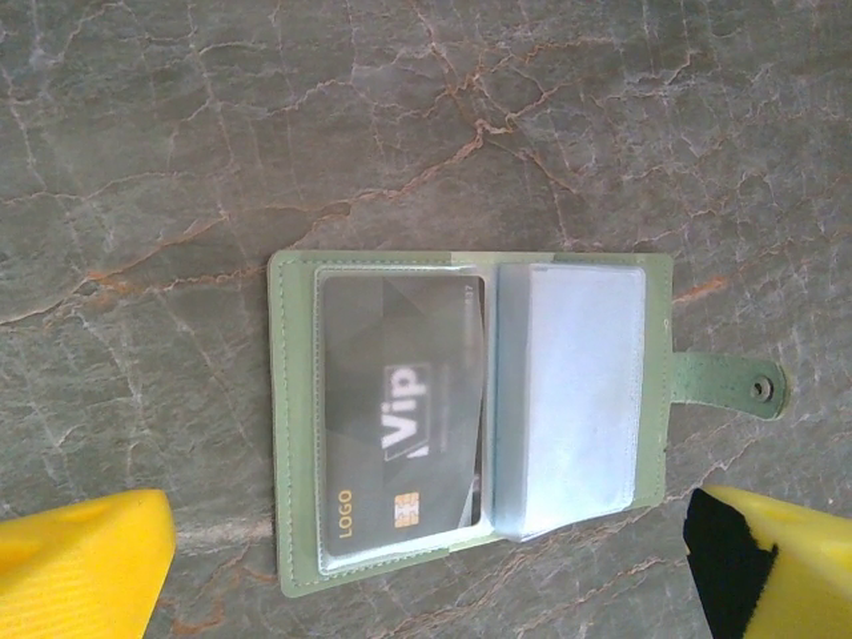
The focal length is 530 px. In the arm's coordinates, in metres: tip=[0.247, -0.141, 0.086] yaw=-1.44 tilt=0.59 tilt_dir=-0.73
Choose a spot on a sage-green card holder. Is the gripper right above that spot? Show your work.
Sage-green card holder: pixel (469, 400)
Where the gripper would land: (325, 424)
Gap right in the image ≈ 0.048 m
Gap up in the image ≈ 0.002 m
Image right, in the arm's axes = (cos(yaw), sin(yaw)) = (cos(-1.44), sin(-1.44)) = (0.130, -0.991)
Image up, in the arm's axes = (-sin(yaw), cos(yaw)) = (0.991, 0.130)
Move = gap right × image right + gap up × image up = 0.048 × (0.130, -0.991) + 0.002 × (0.991, 0.130) = (0.008, -0.047) m
Target = tip + move = (0.247, -0.141) + (0.008, -0.047) = (0.255, -0.188) m
Distance to move = √(0.008² + (-0.047)²) = 0.048 m
Lined up (within 0.02 m)? 0.048 ≥ 0.02, so no
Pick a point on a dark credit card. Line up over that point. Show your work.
Dark credit card: pixel (404, 340)
Where the gripper would land: (325, 424)
Gap right in the image ≈ 0.025 m
Gap up in the image ≈ 0.024 m
Image right, in the arm's axes = (cos(yaw), sin(yaw)) = (cos(-1.44), sin(-1.44)) = (0.130, -0.991)
Image up, in the arm's axes = (-sin(yaw), cos(yaw)) = (0.991, 0.130)
Move = gap right × image right + gap up × image up = 0.025 × (0.130, -0.991) + 0.024 × (0.991, 0.130) = (0.027, -0.022) m
Target = tip + move = (0.247, -0.141) + (0.027, -0.022) = (0.274, -0.163) m
Distance to move = √(0.027² + (-0.022)²) = 0.035 m
Lined up before the move (within 0.02 m)? 0.035 ≥ 0.02, so no
